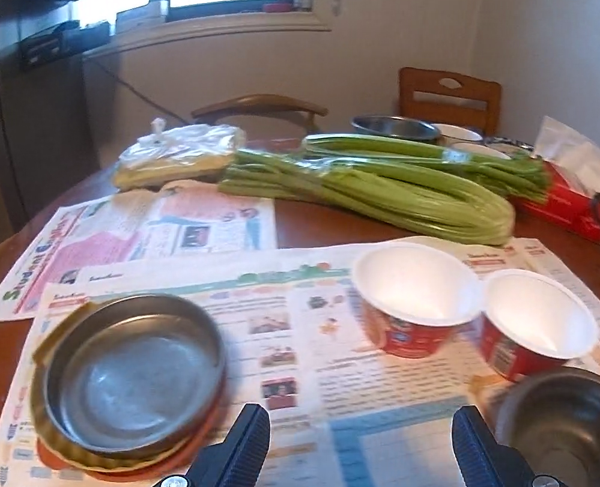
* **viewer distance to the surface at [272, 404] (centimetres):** 24.0
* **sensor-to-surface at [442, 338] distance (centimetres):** 25.5
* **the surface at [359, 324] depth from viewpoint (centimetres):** 30.3
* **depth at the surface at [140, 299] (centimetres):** 27.8
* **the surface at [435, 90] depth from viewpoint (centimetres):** 120.6
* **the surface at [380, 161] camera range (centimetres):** 46.6
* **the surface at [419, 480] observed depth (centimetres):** 18.4
